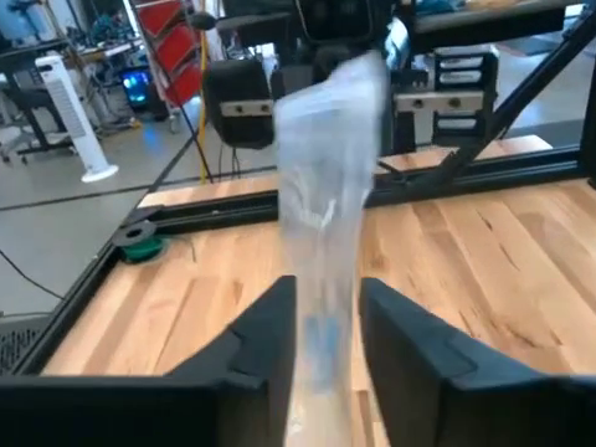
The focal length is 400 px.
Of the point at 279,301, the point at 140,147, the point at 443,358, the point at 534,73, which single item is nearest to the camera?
the point at 443,358

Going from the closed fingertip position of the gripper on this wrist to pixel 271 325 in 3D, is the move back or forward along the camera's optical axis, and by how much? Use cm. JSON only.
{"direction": "back", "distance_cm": 3.5}

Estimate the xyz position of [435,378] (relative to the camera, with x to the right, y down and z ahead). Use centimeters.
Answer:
(2.1, 2.4, 6.2)

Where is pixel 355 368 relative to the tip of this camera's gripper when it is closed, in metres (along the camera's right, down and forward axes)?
(0.045, 0.116, 0.268)

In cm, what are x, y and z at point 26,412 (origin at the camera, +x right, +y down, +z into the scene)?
(-2.4, 1.7, 3.5)

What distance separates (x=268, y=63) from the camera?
10.78 inches

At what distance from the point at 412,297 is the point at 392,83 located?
271 millimetres

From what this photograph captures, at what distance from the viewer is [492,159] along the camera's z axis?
642 mm

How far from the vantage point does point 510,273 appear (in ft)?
1.46

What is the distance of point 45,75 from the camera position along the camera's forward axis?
2.89 m

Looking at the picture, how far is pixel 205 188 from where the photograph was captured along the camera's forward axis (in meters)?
0.79

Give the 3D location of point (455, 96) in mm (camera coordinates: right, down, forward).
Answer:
(90, -73, 231)

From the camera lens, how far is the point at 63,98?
9.757 feet

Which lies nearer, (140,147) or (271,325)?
(271,325)

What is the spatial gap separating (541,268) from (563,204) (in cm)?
14.8

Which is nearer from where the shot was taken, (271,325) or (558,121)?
(271,325)

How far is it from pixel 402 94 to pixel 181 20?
3.54 meters

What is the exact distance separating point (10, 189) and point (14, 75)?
3.143 feet

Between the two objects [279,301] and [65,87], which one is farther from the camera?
[65,87]

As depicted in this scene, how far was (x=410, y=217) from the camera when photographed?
57.5 cm

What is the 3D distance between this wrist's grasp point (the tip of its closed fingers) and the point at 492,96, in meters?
0.18

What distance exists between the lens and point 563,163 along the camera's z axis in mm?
593

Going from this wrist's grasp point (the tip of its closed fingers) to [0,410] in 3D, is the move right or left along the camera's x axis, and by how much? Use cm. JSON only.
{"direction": "left", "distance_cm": 3.5}

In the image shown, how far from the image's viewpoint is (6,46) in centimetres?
331.3

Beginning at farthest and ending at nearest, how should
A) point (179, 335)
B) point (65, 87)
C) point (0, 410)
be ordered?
point (65, 87) → point (179, 335) → point (0, 410)

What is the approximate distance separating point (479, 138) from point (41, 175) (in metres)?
4.14

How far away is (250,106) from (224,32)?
724 millimetres
